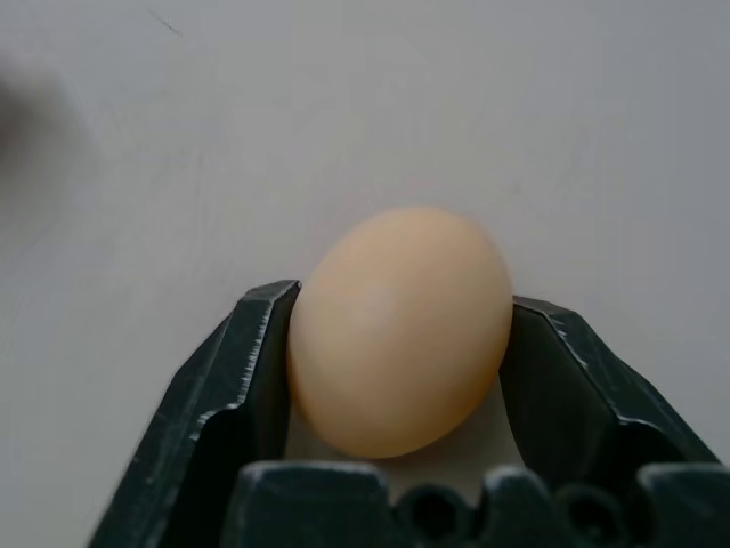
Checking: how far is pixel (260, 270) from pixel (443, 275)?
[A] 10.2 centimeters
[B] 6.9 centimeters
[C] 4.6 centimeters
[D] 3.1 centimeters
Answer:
[C]
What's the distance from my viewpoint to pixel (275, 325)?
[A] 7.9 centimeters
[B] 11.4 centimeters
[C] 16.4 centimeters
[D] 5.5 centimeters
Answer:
[A]
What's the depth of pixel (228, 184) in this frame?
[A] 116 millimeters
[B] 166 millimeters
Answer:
[A]
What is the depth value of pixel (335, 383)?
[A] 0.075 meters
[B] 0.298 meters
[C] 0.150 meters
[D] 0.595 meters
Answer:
[A]
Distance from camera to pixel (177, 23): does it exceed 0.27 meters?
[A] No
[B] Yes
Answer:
[A]
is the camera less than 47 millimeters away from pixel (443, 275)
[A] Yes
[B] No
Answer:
[B]
